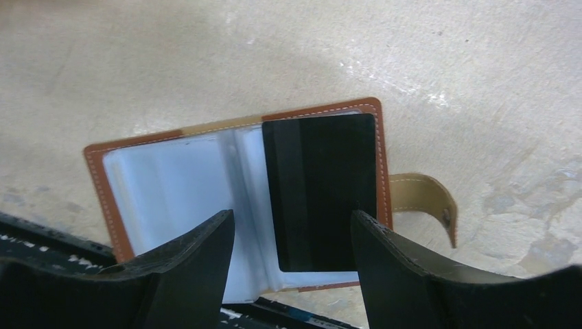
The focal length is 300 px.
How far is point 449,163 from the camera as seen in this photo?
15.5 cm

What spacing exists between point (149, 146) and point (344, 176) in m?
0.099

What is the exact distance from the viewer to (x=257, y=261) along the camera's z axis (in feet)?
0.531

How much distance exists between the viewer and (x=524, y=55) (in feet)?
0.456

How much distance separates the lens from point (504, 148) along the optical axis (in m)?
0.151

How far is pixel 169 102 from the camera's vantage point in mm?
152

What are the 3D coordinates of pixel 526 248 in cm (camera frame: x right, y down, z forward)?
(12.9, 4.5, 16.6)

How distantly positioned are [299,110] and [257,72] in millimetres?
28

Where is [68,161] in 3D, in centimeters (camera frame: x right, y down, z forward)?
(-12.7, -0.4, 16.4)

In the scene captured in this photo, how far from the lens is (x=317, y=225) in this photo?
0.506 feet

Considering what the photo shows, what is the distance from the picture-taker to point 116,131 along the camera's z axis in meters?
0.158

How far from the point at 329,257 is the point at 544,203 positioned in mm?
119

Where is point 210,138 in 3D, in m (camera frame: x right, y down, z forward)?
(-0.042, -0.015, 0.146)

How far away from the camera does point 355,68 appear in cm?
14.4

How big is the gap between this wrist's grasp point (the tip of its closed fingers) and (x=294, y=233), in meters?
0.012

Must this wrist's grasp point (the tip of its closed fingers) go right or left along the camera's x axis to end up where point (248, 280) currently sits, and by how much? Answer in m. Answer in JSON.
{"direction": "left", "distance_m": 0.025}

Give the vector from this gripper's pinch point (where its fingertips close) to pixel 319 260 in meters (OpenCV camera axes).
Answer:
(0.014, 0.023, 0.012)

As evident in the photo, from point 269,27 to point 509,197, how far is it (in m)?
0.152

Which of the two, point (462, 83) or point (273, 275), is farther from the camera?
point (273, 275)

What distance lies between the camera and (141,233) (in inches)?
6.31

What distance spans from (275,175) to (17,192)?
0.502 ft

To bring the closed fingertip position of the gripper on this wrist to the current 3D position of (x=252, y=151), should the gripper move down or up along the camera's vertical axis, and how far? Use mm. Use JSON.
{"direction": "up", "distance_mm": 35}

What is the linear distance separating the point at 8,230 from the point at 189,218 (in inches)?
4.63

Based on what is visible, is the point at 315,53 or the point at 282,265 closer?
the point at 315,53
